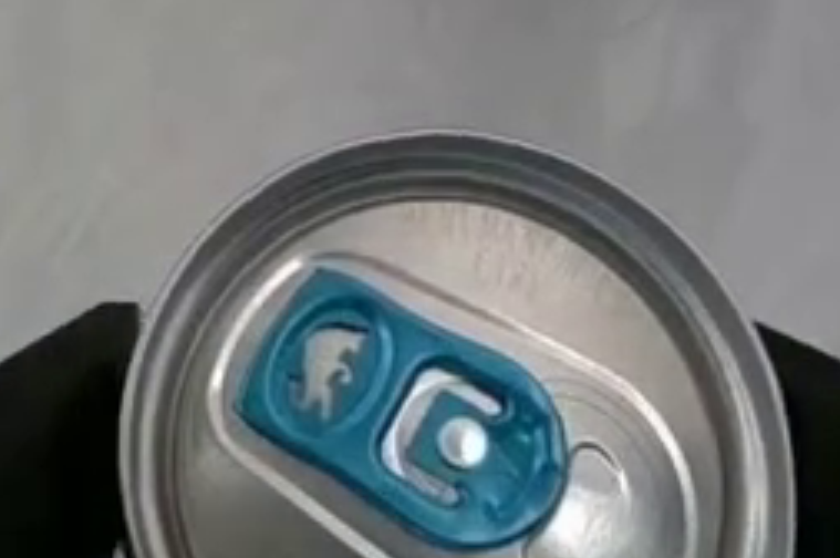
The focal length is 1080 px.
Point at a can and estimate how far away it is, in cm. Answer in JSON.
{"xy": [453, 433], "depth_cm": 8.3}
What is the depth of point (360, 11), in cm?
32.4
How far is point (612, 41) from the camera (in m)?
0.328
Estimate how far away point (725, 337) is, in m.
0.085
